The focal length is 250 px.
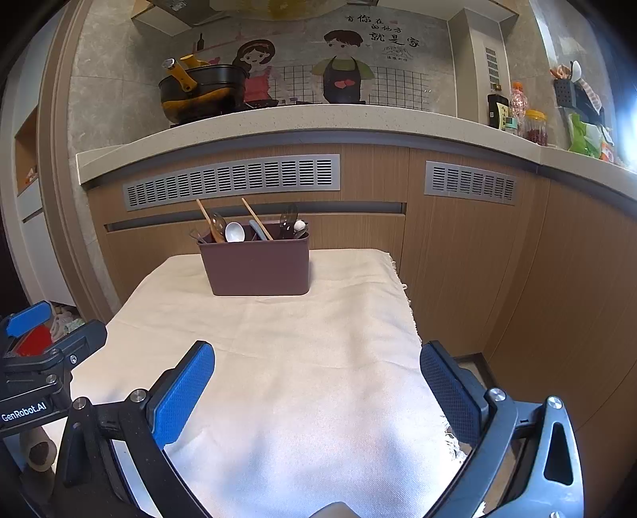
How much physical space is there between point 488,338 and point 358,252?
2.083 feet

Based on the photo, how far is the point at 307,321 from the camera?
1.180ft

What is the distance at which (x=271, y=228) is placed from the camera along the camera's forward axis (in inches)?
17.23

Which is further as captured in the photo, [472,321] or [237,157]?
[472,321]

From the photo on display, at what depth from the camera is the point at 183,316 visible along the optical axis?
0.369 m

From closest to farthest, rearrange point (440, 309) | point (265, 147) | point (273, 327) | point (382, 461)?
point (382, 461), point (273, 327), point (265, 147), point (440, 309)

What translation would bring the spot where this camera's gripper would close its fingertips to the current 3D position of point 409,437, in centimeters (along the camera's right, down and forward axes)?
(8.9, 12.6, 5.7)

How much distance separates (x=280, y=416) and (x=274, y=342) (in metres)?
0.116

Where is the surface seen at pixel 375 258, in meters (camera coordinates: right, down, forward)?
(0.123, -0.026, 0.507)

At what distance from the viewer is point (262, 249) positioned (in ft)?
1.227

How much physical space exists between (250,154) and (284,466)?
545 millimetres

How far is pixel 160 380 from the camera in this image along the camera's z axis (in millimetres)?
73

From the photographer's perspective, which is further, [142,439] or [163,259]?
[163,259]

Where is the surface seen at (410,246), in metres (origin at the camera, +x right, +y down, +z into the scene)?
(0.226, -0.059, 0.565)

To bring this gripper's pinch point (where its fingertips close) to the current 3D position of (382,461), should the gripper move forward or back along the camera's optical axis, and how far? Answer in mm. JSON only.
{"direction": "forward", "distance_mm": 40}

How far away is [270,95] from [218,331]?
99.7cm

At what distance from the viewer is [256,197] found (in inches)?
20.70

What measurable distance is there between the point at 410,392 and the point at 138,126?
3.974ft

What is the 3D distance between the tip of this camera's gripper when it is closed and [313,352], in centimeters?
18.9

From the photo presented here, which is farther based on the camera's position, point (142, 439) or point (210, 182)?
point (210, 182)

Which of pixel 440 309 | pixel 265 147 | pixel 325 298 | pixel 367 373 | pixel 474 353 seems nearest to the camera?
pixel 367 373

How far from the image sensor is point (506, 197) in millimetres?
482

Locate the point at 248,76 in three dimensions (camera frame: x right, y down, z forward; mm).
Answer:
(-306, -859, 805)

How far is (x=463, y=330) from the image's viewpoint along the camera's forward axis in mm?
693

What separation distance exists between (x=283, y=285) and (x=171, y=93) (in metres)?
0.702

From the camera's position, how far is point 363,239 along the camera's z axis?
1.848 ft

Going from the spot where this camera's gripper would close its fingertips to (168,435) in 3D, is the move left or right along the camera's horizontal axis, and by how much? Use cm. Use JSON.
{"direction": "left", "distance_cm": 5.3}
